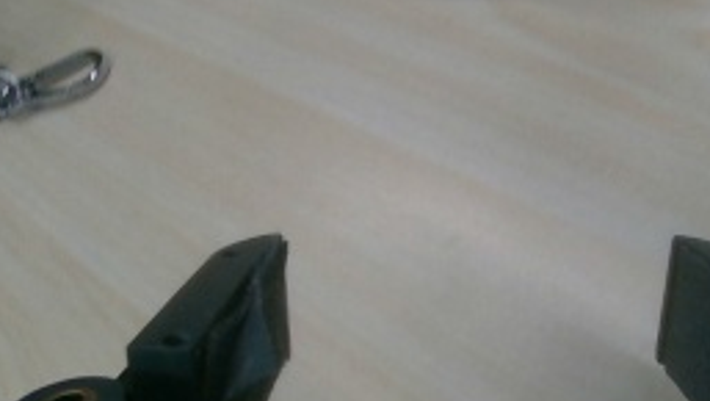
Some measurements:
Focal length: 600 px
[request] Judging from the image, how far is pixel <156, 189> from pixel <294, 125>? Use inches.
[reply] My estimate is 2.0 inches.
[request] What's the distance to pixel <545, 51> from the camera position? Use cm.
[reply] I'd say 17.4 centimetres.
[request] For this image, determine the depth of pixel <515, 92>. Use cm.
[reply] Its depth is about 17.1 centimetres.
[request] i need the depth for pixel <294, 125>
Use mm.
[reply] The depth is 196 millimetres.
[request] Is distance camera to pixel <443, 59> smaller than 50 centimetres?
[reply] yes
